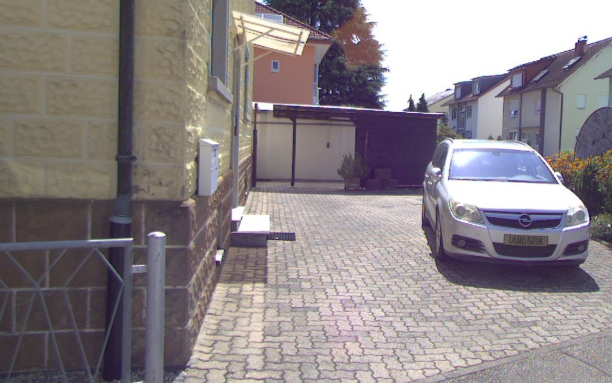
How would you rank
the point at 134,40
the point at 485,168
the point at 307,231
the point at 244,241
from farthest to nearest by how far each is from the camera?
the point at 485,168 → the point at 307,231 → the point at 244,241 → the point at 134,40

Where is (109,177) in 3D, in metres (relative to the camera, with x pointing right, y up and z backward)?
(-1.10, 0.08, -3.23)

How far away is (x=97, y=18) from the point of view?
3.20m

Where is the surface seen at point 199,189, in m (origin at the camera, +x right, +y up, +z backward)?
(-0.72, 0.01, -3.81)

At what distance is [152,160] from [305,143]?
15.7 m

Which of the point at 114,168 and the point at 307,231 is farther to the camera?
the point at 307,231

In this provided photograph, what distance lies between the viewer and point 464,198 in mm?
5915

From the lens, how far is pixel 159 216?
3297mm

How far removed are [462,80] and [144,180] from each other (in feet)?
214

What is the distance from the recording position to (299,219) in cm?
917

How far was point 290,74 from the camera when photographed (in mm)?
30753

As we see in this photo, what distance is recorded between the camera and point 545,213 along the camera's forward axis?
5.53 m

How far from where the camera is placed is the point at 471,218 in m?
5.74

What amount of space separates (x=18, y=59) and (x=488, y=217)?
4.42 meters

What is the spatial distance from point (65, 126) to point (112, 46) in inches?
20.5

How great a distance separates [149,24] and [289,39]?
15.3 ft

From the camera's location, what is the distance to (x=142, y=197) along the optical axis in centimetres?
330

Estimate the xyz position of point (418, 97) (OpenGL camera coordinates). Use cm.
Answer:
(1510, 1214, -7009)

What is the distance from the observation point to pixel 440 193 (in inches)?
240

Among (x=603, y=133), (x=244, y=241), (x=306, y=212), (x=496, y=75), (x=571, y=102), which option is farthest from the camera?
(x=496, y=75)

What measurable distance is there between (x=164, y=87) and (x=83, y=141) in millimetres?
543

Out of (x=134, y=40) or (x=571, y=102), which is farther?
(x=571, y=102)

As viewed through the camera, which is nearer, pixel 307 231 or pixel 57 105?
pixel 57 105
